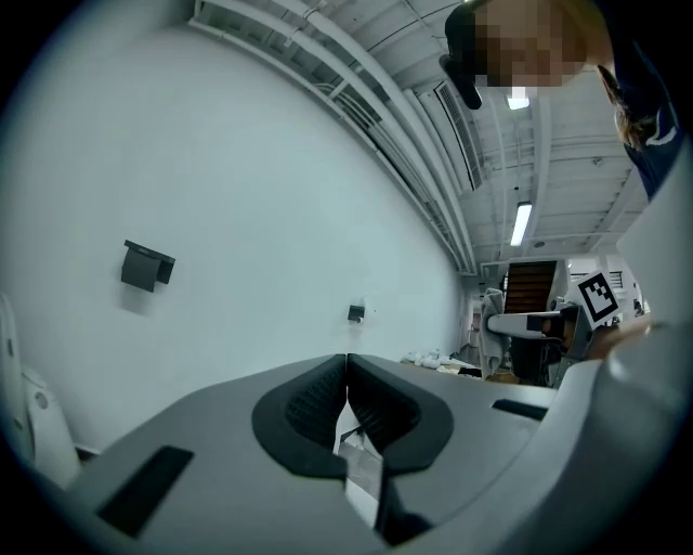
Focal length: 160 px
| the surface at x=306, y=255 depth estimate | 36.8 inches |
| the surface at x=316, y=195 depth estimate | 39.2 inches |
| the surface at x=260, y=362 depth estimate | 27.7 inches |
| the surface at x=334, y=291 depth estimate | 41.7 inches |
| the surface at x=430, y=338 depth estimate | 87.7 inches |
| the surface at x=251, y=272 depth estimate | 28.3 inches |
